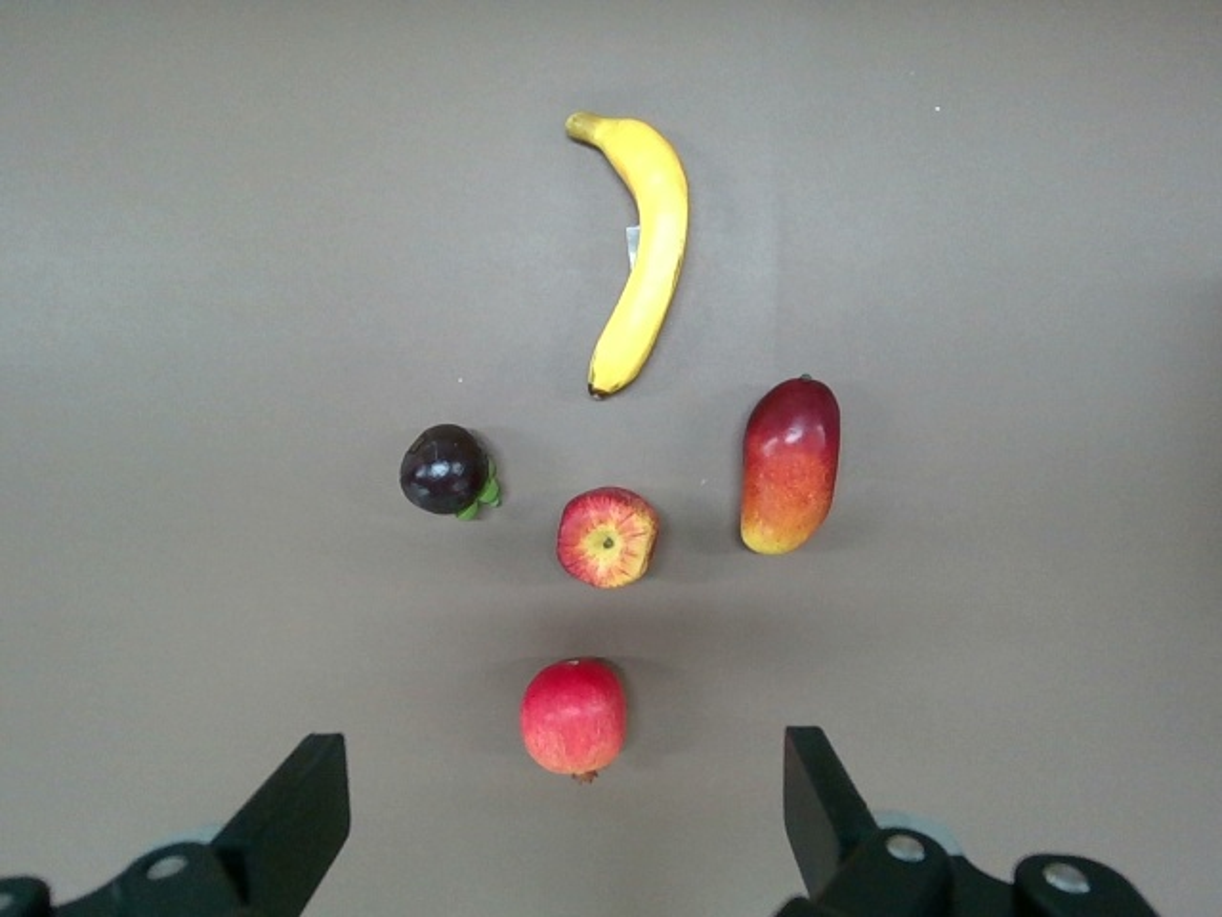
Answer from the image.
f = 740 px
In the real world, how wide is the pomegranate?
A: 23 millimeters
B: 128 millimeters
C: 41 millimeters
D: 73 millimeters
D

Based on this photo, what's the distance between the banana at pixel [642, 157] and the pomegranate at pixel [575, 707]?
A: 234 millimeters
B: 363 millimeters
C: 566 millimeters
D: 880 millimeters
B

